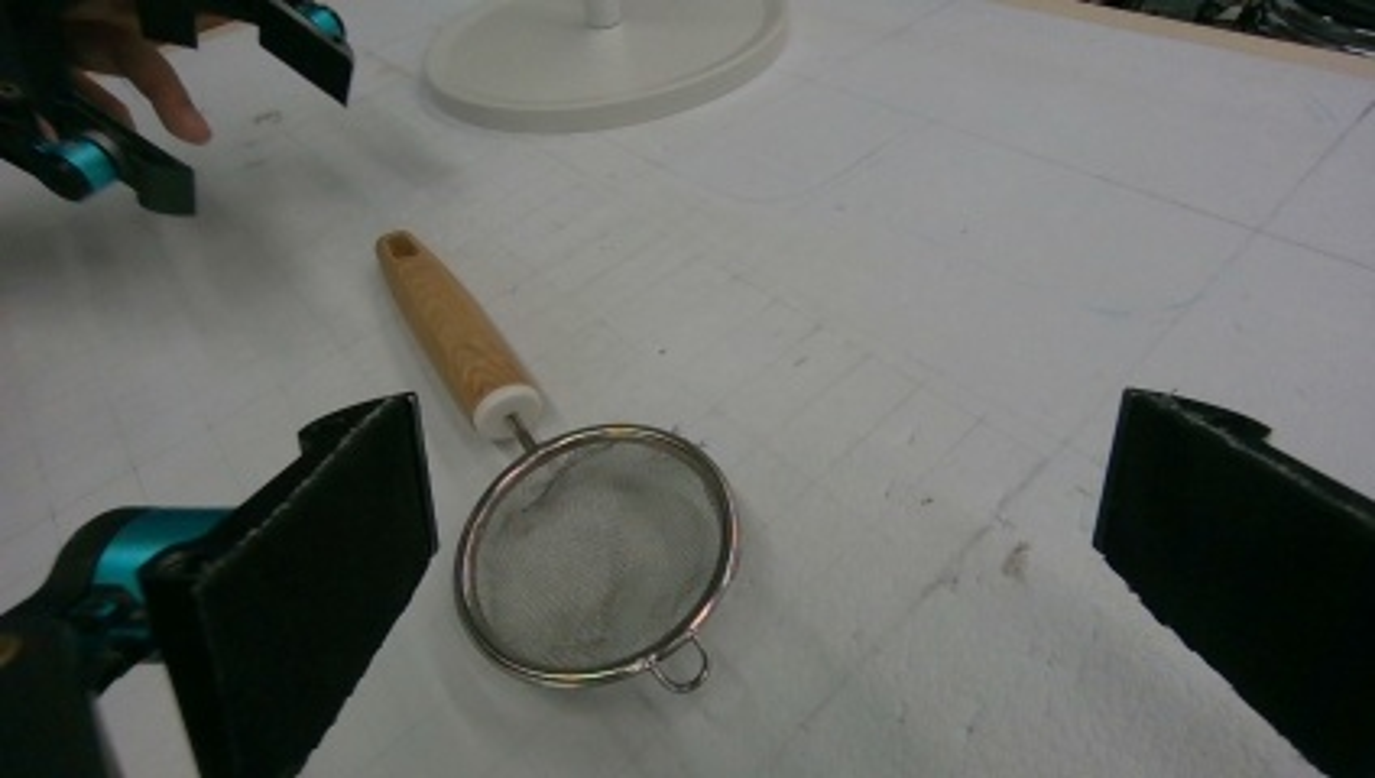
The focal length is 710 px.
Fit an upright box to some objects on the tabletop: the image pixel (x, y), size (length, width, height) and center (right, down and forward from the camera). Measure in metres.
- metal mesh strainer: [598, 555]; [0.194, 0.067, 0.021]; [-0.046, -0.002, 0.211] m

